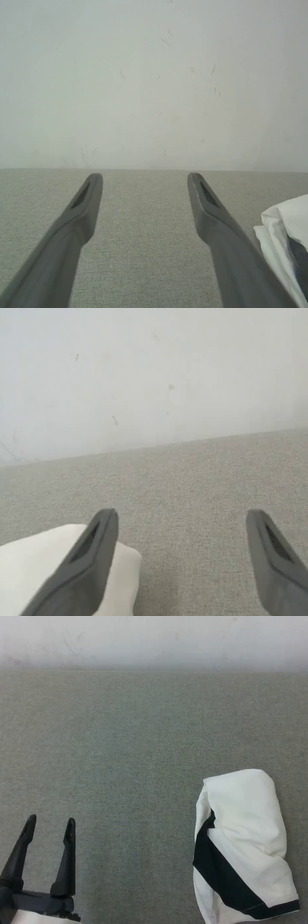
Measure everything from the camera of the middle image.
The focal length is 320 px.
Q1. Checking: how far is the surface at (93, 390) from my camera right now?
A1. Roughly 0.626 meters.

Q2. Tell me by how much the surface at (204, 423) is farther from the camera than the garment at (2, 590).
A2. Roughly 0.411 meters.

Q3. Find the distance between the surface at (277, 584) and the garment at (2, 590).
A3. Roughly 0.198 meters.

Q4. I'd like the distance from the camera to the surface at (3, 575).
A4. Roughly 0.220 meters.

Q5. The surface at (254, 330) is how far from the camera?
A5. Roughly 0.515 meters.

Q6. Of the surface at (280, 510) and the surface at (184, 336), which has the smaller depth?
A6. The surface at (280, 510).

